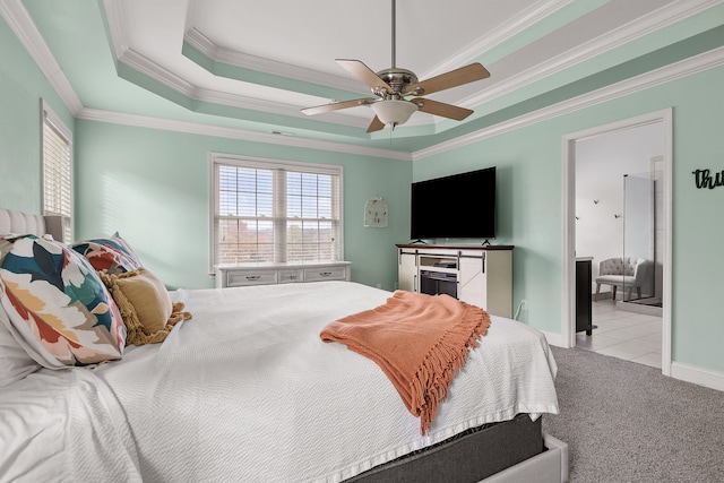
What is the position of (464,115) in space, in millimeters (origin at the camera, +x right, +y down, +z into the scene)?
(691, -848, 2445)

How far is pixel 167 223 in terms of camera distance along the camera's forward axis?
4.13m

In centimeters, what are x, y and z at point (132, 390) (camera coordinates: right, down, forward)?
(-64, 41, 100)

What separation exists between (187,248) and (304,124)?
201cm

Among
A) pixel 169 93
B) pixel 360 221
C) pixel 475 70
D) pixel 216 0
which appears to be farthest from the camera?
pixel 360 221

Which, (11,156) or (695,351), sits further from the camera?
(695,351)

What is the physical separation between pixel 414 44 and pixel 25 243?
3.02m

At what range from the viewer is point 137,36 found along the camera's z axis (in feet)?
9.05

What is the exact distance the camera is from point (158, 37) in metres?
2.77

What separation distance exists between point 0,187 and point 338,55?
2655mm

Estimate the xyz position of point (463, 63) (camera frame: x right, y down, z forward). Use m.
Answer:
(0.92, -1.62, 3.30)

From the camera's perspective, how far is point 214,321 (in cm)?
184

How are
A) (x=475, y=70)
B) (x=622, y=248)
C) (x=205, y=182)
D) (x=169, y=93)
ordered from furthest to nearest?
(x=622, y=248), (x=205, y=182), (x=169, y=93), (x=475, y=70)

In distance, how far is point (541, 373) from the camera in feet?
5.04

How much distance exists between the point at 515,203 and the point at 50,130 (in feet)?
15.1

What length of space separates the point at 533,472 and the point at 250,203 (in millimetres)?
4074

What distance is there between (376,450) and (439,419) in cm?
27

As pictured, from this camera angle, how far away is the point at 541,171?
156 inches

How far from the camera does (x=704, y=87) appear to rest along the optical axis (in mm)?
2764

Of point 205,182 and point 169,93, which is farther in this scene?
point 205,182

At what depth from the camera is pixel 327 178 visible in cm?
517

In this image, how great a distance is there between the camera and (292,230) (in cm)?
492

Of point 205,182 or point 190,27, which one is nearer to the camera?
point 190,27
